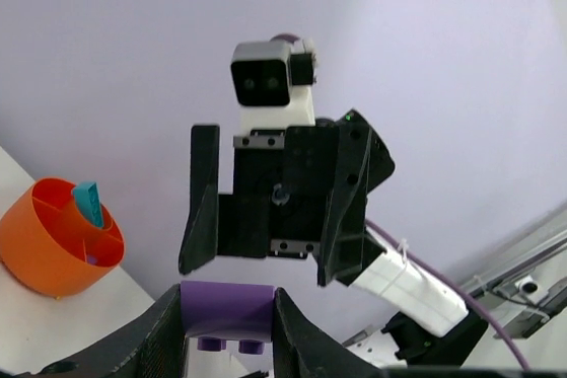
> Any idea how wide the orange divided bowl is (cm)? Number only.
13.9
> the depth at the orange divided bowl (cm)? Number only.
46.7
